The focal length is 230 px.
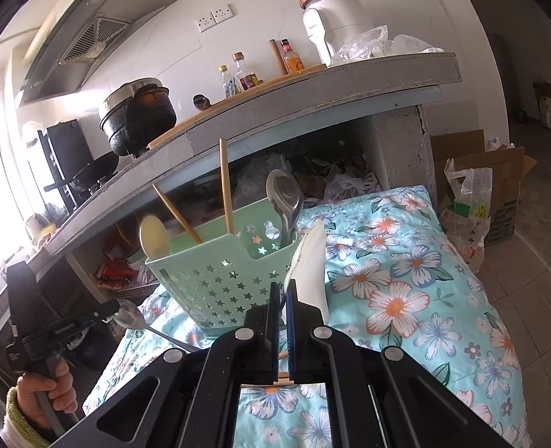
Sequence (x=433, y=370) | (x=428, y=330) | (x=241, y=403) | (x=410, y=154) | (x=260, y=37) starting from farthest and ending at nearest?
(x=260, y=37), (x=410, y=154), (x=241, y=403), (x=428, y=330), (x=433, y=370)

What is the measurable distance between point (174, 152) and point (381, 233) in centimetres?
44.8

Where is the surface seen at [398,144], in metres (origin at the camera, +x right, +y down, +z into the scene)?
(0.275, -0.182, 0.440)

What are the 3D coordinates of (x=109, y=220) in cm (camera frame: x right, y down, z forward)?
(-55.4, -1.7, 61.9)

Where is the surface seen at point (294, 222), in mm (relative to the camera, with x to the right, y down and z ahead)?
(19, -1, 239)

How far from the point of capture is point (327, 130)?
0.71m

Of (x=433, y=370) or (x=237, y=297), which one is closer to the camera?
(x=433, y=370)

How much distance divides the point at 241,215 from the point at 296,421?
234mm

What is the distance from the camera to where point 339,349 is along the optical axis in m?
0.07

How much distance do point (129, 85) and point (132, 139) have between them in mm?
197

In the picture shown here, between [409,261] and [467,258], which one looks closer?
[409,261]

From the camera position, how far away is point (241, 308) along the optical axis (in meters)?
0.26

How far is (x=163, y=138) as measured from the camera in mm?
468

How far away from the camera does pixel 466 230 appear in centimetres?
50.8

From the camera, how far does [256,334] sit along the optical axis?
77 mm

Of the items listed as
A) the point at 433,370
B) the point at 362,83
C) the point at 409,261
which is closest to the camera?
the point at 433,370

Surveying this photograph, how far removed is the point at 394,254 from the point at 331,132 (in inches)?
21.60

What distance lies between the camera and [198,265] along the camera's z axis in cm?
22.5

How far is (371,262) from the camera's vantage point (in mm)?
282

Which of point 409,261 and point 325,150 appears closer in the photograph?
point 409,261

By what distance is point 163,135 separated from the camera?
0.47m

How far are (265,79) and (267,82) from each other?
54.4 centimetres

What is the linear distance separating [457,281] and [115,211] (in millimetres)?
802
